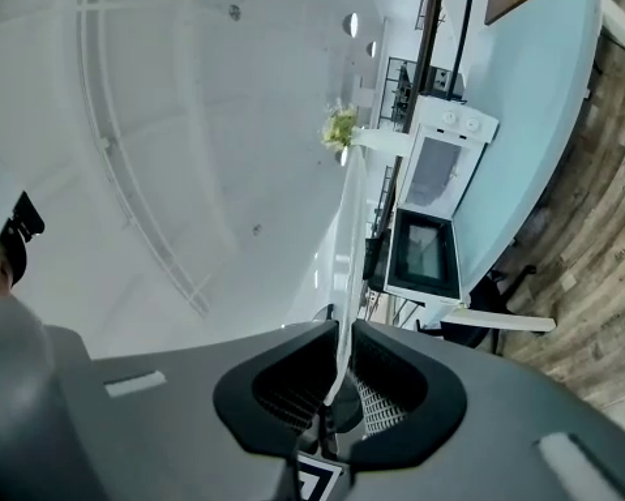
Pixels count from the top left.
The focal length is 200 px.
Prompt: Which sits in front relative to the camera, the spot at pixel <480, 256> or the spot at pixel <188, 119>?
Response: The spot at pixel <480, 256>

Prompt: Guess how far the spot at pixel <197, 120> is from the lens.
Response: 2.20 meters

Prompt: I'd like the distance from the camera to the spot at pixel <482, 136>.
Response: 0.39 meters

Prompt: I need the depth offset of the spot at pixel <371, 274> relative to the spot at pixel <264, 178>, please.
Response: -2.40 meters

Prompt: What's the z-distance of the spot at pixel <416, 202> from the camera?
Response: 0.68 meters

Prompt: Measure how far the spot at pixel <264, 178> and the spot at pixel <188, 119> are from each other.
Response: 1.87 meters

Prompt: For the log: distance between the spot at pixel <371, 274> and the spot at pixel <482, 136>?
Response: 1.15 meters

